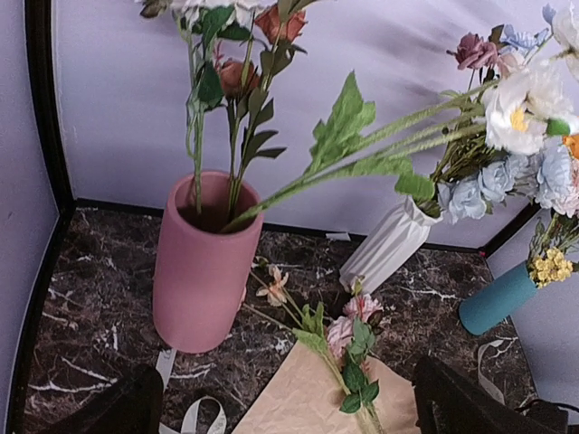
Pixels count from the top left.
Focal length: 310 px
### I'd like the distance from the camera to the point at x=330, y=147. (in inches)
About 8.5 inches.

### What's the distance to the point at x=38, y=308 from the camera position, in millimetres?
About 373 millimetres.

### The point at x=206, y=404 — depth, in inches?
About 15.0 inches.

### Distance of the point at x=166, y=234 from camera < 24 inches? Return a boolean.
True

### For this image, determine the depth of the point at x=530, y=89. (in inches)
About 4.8 inches.

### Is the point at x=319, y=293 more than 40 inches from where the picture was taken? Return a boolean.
False

